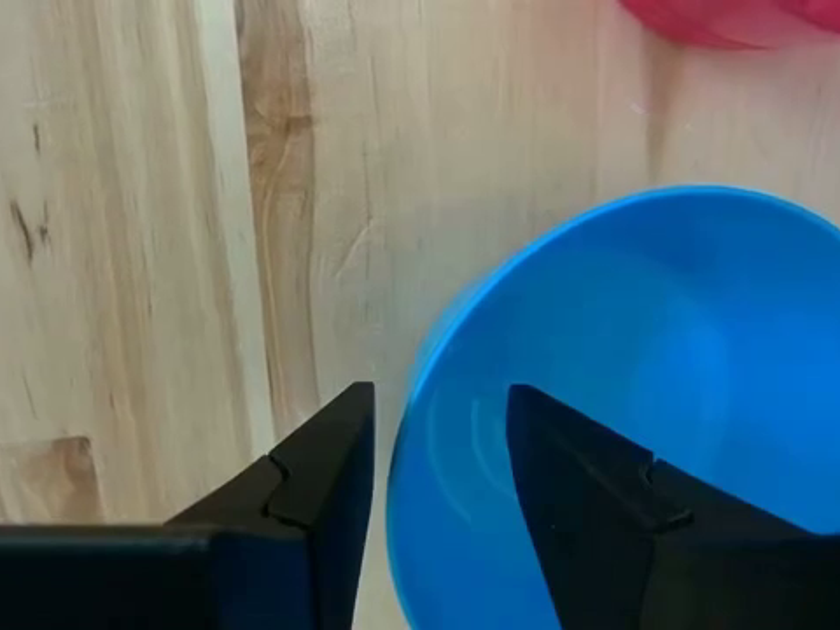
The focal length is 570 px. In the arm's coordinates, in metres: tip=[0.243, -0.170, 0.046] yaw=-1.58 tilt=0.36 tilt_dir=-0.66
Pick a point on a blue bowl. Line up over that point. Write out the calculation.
Blue bowl: pixel (695, 314)
Where the gripper would land: (395, 383)
Offset right in the picture ≈ 0.081 m
Offset up in the picture ≈ 0.018 m
Picture right, in the arm's axes = (cos(yaw), sin(yaw)) = (cos(-1.58), sin(-1.58)) = (-0.009, -1.000)
Picture up, in the arm's axes = (-sin(yaw), cos(yaw)) = (1.000, -0.009)
Move = offset right * picture right + offset up * picture up = 0.081 * (-0.009, -1.000) + 0.018 * (1.000, -0.009) = (0.017, -0.081) m
Target = tip + move = (0.243, -0.170) + (0.017, -0.081) = (0.260, -0.251) m
Distance to move = sqrt(0.017^2 + (-0.081)^2) = 0.083 m
Already lined up (within 0.02 m)? 0.083 >= 0.02, so no
